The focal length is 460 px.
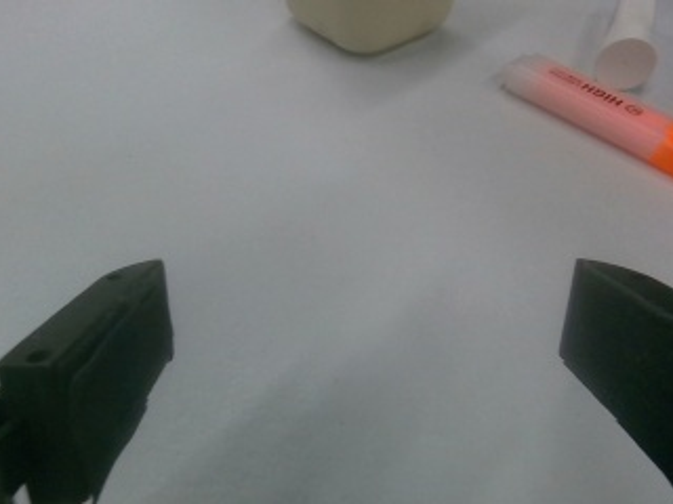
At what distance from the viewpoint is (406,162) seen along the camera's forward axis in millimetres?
205

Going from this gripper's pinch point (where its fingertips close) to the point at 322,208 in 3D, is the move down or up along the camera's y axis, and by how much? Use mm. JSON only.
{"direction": "up", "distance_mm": 25}

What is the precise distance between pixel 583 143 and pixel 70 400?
0.228 m

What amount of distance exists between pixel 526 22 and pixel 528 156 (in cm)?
13.6

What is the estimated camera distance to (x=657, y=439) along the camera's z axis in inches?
2.86

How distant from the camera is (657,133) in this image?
7.90 inches

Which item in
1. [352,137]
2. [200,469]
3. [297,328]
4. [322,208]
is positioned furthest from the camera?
[352,137]

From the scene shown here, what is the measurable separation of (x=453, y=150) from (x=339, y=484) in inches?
5.93

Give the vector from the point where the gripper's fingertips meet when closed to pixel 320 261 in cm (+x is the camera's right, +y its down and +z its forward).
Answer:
(-1.1, -0.4, 5.6)

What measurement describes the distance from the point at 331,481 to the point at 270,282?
69 mm

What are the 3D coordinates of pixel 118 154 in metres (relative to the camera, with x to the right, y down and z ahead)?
(-0.100, -0.045, 0.205)

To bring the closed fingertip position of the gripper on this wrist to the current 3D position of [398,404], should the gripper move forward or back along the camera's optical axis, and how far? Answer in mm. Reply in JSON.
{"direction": "forward", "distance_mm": 23}

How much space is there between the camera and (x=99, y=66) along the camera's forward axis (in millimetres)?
251

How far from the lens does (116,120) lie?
8.66 inches

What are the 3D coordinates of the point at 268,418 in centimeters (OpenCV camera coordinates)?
(-2.0, 4.9, 13.3)

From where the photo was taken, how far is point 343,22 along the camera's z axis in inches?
9.45

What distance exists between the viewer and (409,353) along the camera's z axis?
5.80 inches

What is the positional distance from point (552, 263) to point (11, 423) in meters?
0.168

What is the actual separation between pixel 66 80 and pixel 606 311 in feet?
0.893

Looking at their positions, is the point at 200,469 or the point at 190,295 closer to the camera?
the point at 200,469

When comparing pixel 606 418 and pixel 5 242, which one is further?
pixel 5 242

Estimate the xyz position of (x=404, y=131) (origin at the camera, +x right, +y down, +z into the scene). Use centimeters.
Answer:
(3.2, -5.8, 21.9)

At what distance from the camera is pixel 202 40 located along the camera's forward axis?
271 mm

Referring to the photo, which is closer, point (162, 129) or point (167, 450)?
point (167, 450)

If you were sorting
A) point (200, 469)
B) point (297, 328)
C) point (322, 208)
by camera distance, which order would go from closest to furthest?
point (200, 469) < point (297, 328) < point (322, 208)

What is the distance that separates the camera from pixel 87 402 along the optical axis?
6.3 centimetres

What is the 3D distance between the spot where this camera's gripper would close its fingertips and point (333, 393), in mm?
44
